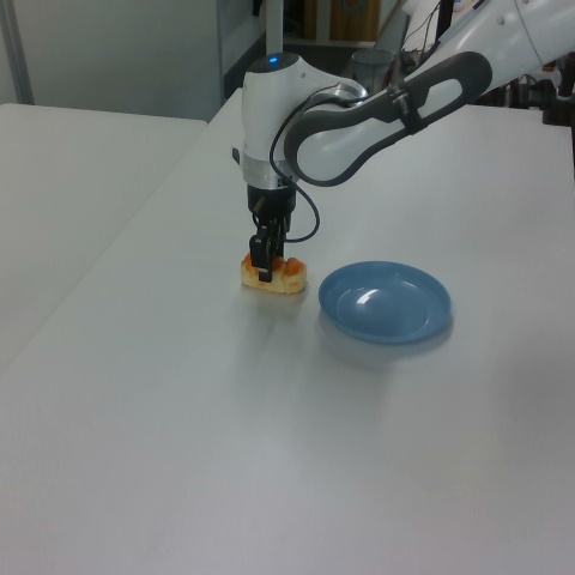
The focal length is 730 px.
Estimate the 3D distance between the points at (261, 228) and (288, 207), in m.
0.051
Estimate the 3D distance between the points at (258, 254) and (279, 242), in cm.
10.2
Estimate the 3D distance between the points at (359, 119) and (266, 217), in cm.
25.1
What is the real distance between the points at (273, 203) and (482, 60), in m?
0.351
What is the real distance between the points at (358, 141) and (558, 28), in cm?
24.7
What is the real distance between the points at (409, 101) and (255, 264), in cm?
36.3
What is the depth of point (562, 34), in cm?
81.9
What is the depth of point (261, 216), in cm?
110.2
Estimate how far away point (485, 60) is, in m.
0.842
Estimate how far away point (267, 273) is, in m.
1.165
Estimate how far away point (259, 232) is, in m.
1.111
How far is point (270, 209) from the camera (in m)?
1.090
